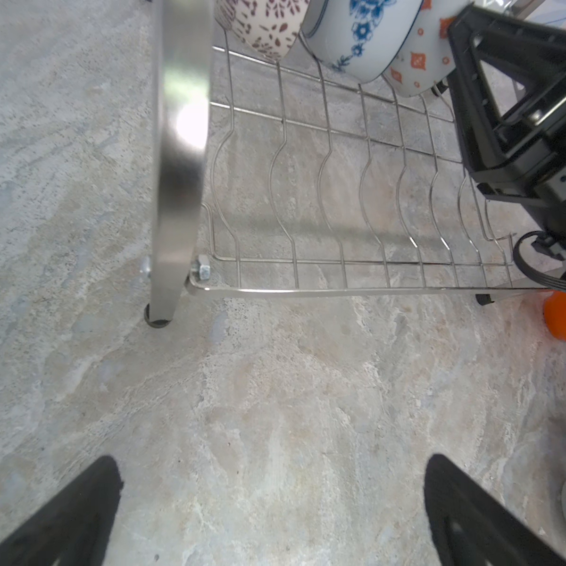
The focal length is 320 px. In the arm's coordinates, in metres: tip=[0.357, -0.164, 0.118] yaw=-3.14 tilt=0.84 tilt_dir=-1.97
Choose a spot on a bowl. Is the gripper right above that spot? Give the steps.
Bowl: pixel (353, 32)
Going straight down, the gripper lands at: (202, 428)
Offset right in the picture ~ 0.051 m
Offset up in the picture ~ 0.198 m
Picture right, in the arm's axes = (cos(yaw), sin(yaw)) = (cos(-3.14), sin(-3.14)) = (-1.000, -0.002)
Picture up, in the arm's axes = (-sin(yaw), cos(yaw)) = (0.002, -1.000)
Move = offset right * picture right + offset up * picture up = 0.051 * (-1.000, -0.002) + 0.198 * (0.002, -1.000) = (-0.051, -0.198) m
New position = tip + move = (0.357, -0.164) + (-0.051, -0.198) = (0.306, -0.362) m
Distance to move = sqrt((-0.051)**2 + (-0.198)**2) = 0.204 m
Lined up (within 0.02 m)? 0.204 >= 0.02, so no
